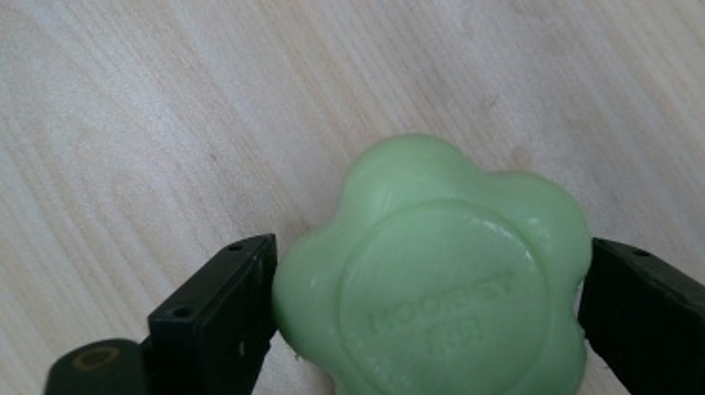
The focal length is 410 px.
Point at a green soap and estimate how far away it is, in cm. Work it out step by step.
Position in the image: (426, 285)
Opposite edges: (274, 287), (570, 304)
Apparent size = sqrt((570 - 274)^2 + (304 - 287)^2) = 296 px
True size ≈ 5.5 cm
Distance = focal length * true size / apparent size = 410 * 5.5 / 296 = 7.6 cm
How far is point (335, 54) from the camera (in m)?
0.106
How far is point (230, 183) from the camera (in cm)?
10.8
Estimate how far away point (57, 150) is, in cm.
10.6
